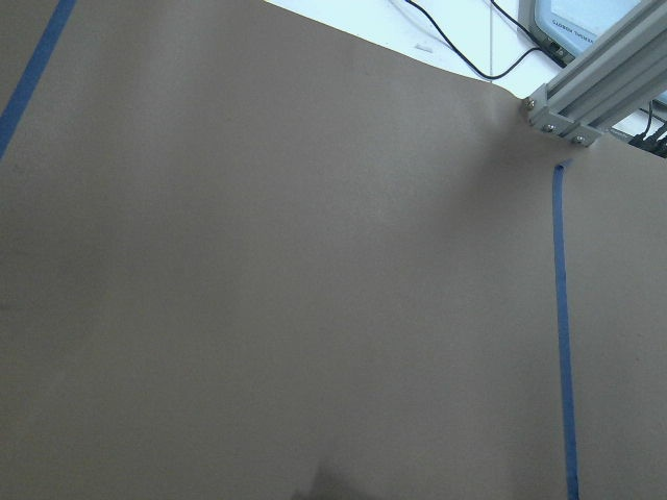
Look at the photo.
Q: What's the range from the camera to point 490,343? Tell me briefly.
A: Approximately 344mm.
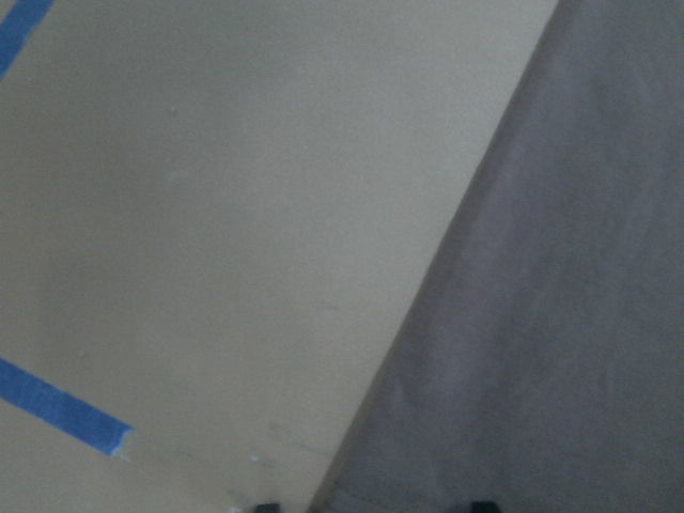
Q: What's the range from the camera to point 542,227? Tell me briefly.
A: Approximately 163mm.
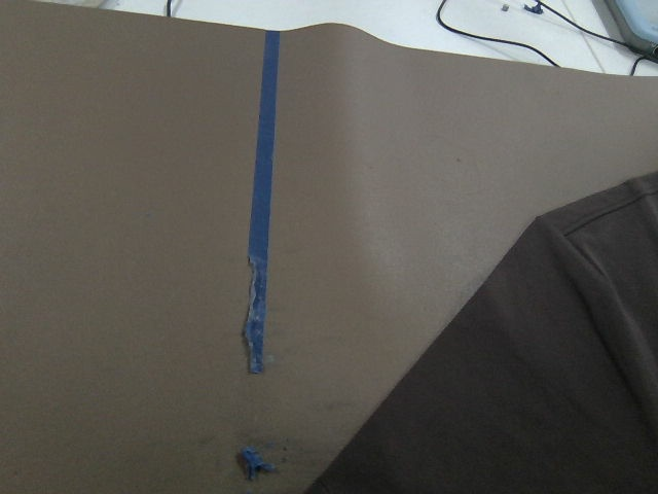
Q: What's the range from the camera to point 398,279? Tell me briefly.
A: Approximately 242mm.
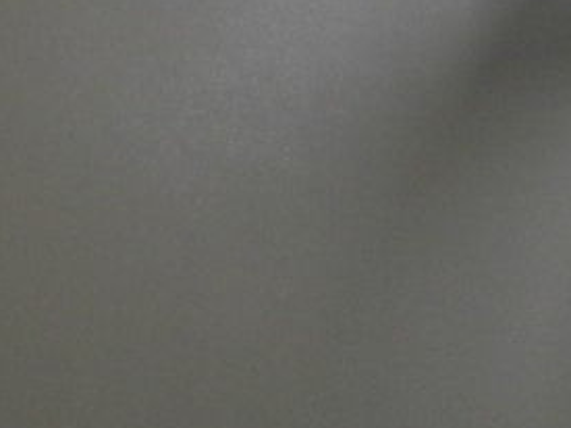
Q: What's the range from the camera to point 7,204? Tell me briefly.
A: Approximately 315mm.
